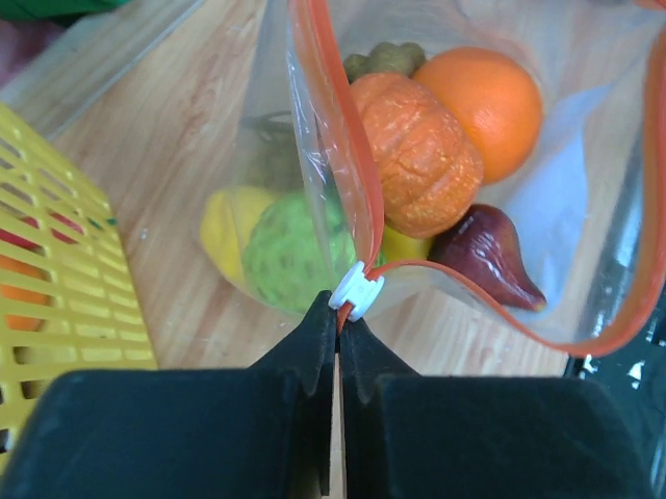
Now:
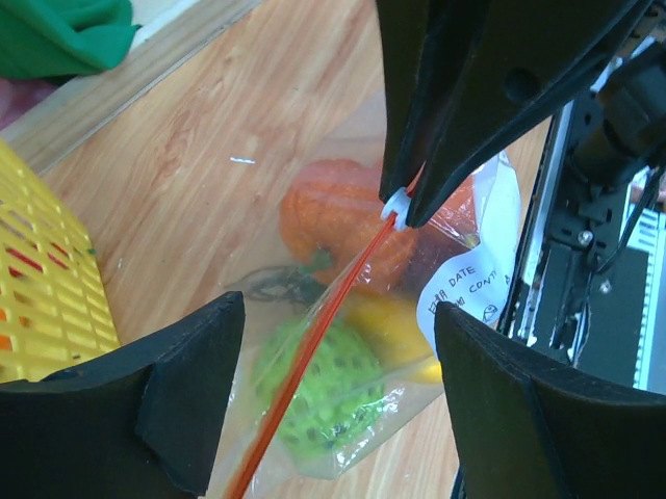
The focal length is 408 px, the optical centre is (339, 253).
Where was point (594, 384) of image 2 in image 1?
on the gripper
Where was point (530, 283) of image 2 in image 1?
[625, 264]
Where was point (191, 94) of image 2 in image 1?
[219, 34]
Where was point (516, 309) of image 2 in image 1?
[607, 295]
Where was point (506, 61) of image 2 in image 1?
moved
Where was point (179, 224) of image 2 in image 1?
[208, 189]
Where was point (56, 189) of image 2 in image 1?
[74, 150]
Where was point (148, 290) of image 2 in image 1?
[175, 265]
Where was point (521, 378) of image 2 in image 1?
on the gripper
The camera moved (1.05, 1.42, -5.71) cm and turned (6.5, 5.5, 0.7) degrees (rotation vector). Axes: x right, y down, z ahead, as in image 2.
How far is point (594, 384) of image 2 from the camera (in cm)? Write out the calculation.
Same point in image 1: it moves with the camera, so can't triangulate
Depth ~ 7.4 cm
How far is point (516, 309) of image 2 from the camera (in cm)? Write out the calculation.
Same point in image 1: (607, 295)
Lens distortion: small
With the camera's turn undone = (607, 295) rotated by (-6.5, -5.5, -0.7) degrees = (559, 336)
Shift in x = 559 - 516 = 43 px
Pixels from centre = 559 - 339 = 220 px
Depth = (focal length * move right - pixels from centre * move ahead) / shift = (408 * 1.05 - 220 * (-5.71)) / 43 = (428.4 - (-1256.2)) / 43 = 1684.6 / 43 = 39.2 cm
